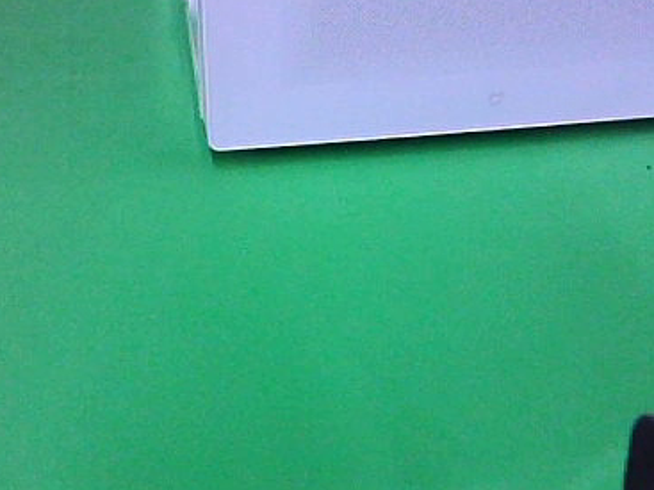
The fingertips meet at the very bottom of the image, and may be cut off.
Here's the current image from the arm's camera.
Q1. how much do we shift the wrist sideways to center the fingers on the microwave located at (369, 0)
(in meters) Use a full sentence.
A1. The left-right offset of the microwave located at (369, 0) with respect to the end effector is 0.054 m to the right.

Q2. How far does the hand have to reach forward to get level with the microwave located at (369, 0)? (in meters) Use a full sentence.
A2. The approach depth from the fingertips to the microwave located at (369, 0) is about 0.357 m.

